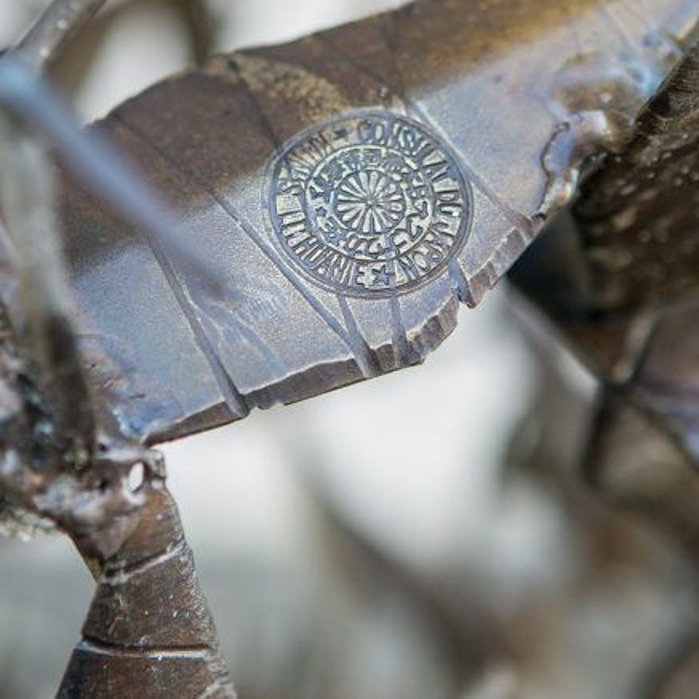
Does a 0.01 meters opening suffice to grasp the engraved seal @ x=368, y=203 across its width? Format: JSON
Answer:
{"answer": false}
